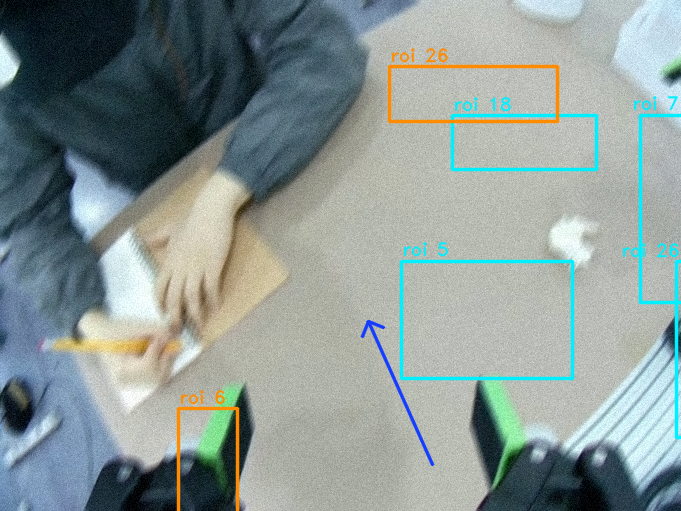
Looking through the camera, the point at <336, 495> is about 40.9 cm away.
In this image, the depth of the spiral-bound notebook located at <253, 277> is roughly 49.1 cm.
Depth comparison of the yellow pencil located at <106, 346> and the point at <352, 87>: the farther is the point at <352, 87>.
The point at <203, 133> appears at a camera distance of 64.0 cm.
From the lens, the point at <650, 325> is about 40.5 cm away.
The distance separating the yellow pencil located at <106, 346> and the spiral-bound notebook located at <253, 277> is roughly 19.7 cm.
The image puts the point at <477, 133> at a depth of 50.3 cm.
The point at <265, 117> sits 45.8 cm from the camera.
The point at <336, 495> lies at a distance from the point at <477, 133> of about 47.0 cm.
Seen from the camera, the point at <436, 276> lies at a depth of 46.2 cm.
